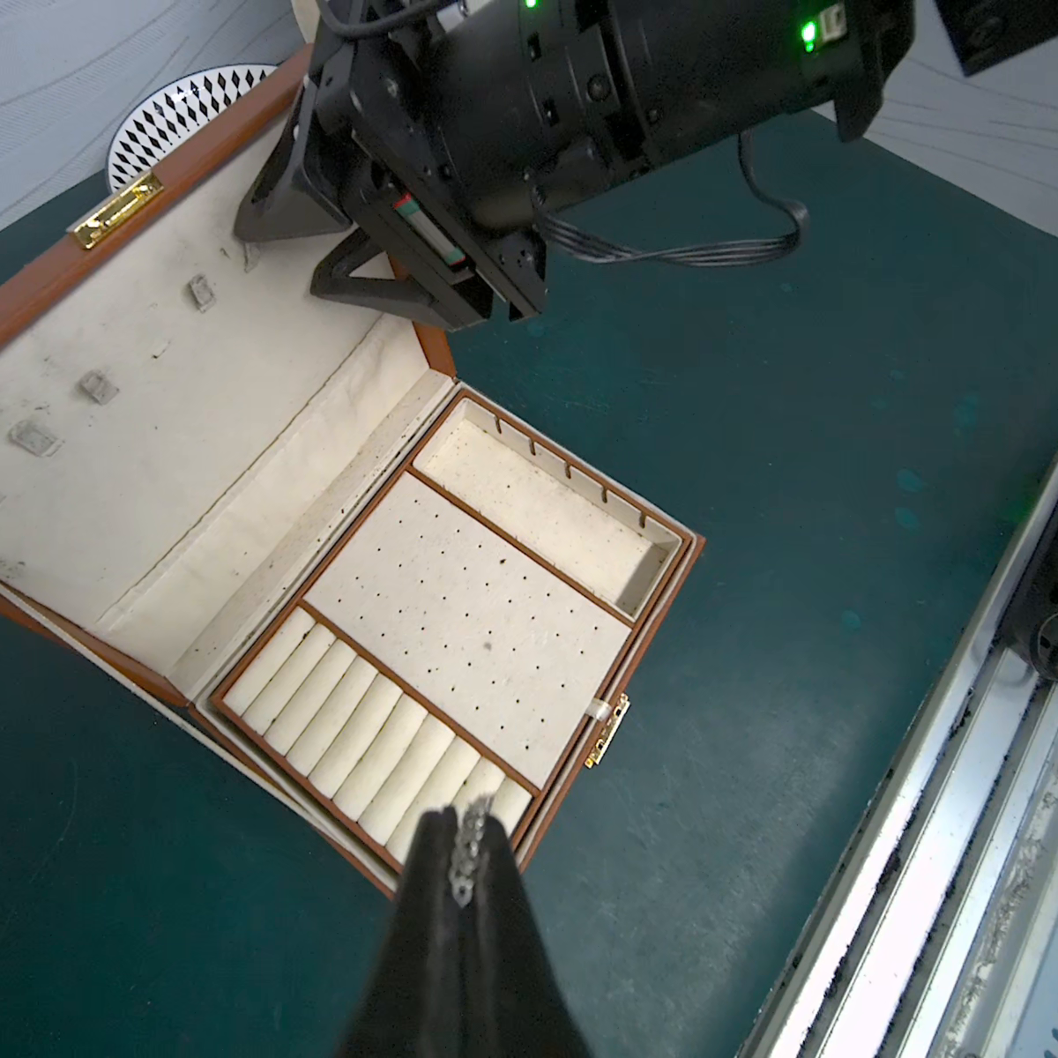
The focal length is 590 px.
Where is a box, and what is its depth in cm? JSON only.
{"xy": [199, 465], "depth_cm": 25.9}
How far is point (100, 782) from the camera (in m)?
0.328
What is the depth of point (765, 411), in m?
0.430
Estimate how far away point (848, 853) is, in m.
0.322
